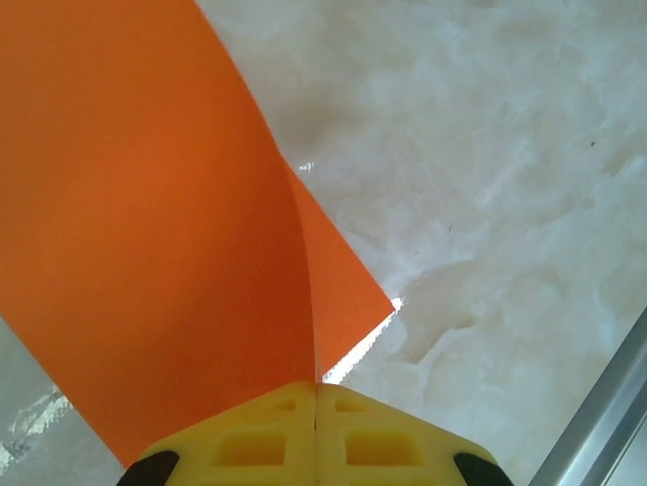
Operator: What's the camera depth reading for the spot at pixel (25, 28), in cm? A rough figure will do.
Robot: Roughly 13 centimetres
Operator: For the log: distance between the spot at pixel (325, 483) and the spot at pixel (25, 28), in cm? A rough figure will do.
Robot: Roughly 15 centimetres
Operator: Which is closer: the spot at pixel (325, 483), the spot at pixel (46, 42)?
Robot: The spot at pixel (325, 483)
Operator: Using depth, how far is the spot at pixel (395, 314) from the spot at pixel (184, 376), in cm? A rough figure will do.
Robot: Roughly 7 centimetres
Operator: When you look at this picture and think about how far things are from the camera, which would you say is nearer, the spot at pixel (592, 416) or the spot at pixel (184, 376)?
Robot: The spot at pixel (184, 376)
Operator: How far away does the spot at pixel (395, 314) sit from the point where this was shot, in cm? A rough figure will do.
Robot: Roughly 16 centimetres
